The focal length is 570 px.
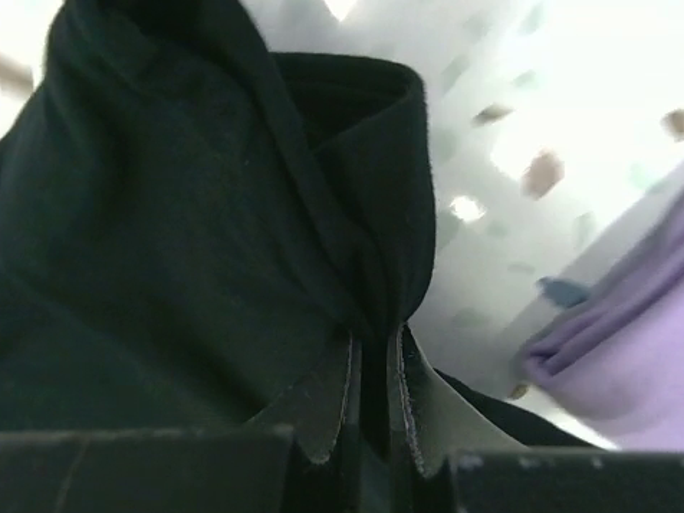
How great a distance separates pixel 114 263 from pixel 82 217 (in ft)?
0.05

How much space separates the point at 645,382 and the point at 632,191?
0.239ft

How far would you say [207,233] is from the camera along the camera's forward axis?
5.88 inches

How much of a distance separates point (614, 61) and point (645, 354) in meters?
0.11

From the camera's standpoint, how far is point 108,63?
138 millimetres

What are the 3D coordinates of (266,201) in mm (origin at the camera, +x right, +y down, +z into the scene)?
(-18, -13, 140)

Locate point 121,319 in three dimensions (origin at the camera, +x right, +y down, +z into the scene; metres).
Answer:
(-0.064, 0.018, 0.168)

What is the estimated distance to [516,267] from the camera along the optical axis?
0.22 m

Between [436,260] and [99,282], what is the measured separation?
117mm

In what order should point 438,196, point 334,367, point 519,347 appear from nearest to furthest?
1. point 334,367
2. point 438,196
3. point 519,347

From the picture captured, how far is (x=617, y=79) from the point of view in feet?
0.60

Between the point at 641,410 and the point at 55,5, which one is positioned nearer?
the point at 55,5

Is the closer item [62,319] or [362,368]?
[362,368]

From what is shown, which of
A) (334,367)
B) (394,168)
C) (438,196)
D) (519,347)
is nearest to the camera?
(334,367)

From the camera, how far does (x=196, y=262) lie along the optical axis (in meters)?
0.15

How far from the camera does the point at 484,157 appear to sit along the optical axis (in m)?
0.20

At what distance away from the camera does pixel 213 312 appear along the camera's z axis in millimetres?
158

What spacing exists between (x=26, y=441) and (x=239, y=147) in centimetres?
11.0

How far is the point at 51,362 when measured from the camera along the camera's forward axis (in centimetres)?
18.3

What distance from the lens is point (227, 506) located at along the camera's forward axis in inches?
1.25

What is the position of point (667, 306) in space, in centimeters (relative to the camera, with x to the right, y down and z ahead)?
(11.6, 1.8, 19.3)

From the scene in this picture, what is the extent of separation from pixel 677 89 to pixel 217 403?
18.1cm
